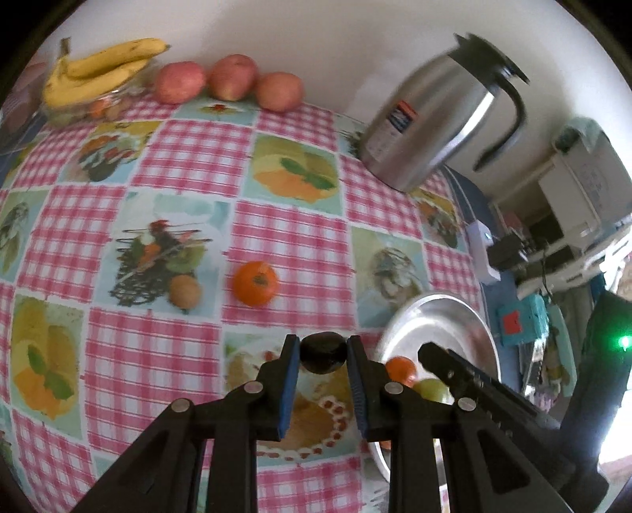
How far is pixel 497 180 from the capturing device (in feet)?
1.62

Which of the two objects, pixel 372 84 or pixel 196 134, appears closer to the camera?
pixel 196 134

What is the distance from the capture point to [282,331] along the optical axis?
0.652ft

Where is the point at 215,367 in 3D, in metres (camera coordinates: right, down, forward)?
(-0.081, 0.069, 0.166)

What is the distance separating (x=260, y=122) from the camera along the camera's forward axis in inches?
10.92

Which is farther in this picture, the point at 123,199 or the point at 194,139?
the point at 194,139

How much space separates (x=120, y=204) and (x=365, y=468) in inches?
13.76

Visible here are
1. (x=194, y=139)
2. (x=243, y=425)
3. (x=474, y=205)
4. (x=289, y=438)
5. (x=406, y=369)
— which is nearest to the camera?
(x=243, y=425)

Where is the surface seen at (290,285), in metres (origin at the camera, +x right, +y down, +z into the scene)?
(-0.027, 0.007, 0.216)

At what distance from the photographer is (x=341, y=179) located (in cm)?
29.1

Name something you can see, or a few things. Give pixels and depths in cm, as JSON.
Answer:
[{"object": "glossy dark fruit", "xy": [323, 352], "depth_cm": 12.3}]

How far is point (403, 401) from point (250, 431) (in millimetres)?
50

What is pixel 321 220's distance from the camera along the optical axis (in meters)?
0.26

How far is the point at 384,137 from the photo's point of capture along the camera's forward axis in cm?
28.1

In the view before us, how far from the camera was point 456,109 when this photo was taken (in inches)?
8.36

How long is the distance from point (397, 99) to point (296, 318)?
29.8cm

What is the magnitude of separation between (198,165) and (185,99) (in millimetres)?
144

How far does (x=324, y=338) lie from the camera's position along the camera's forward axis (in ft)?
0.42
